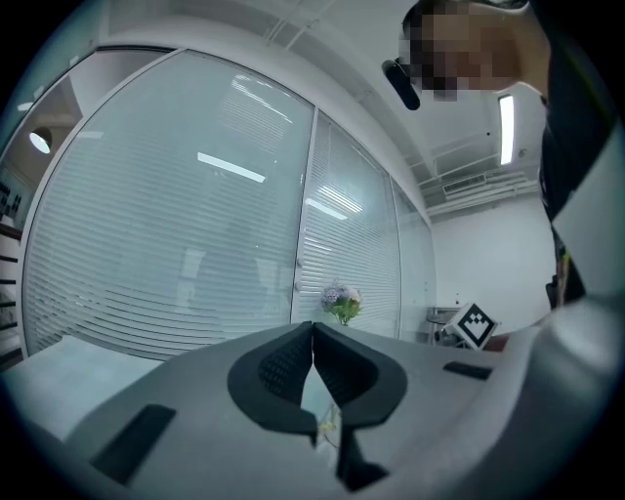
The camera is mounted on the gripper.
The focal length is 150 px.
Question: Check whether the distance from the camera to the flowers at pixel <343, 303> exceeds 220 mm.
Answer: yes

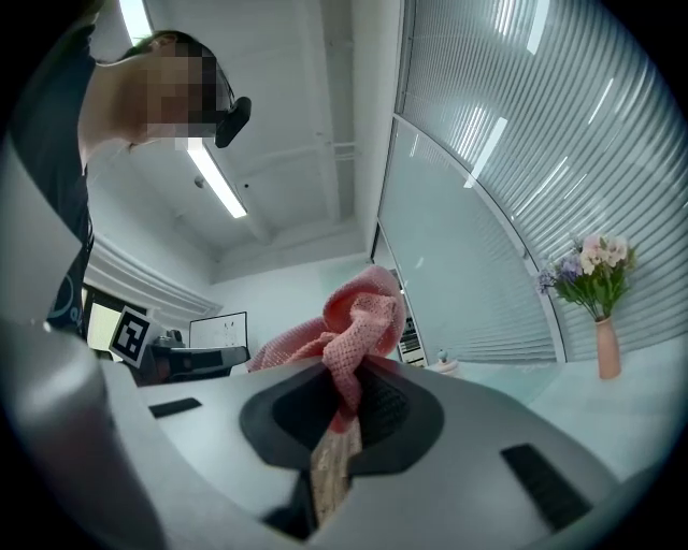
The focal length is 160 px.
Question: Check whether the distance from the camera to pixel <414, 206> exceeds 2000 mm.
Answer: no

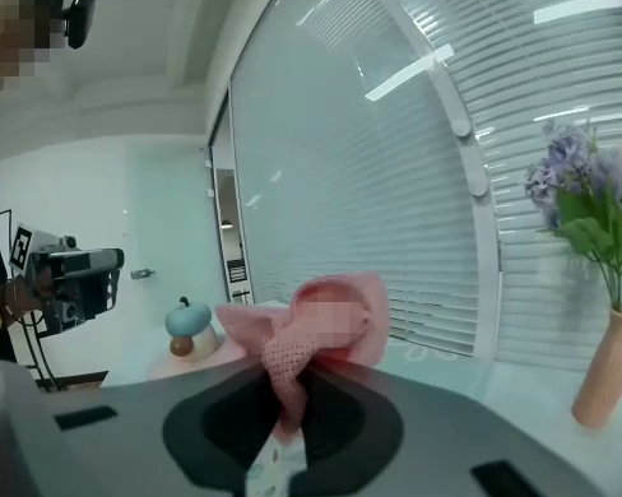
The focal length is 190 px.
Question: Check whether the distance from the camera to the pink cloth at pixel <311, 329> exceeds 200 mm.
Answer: no

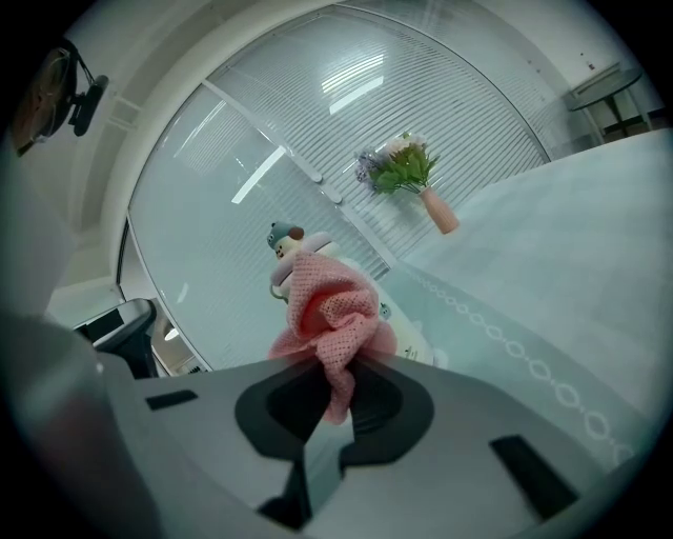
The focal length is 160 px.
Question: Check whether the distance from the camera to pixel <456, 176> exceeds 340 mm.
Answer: yes

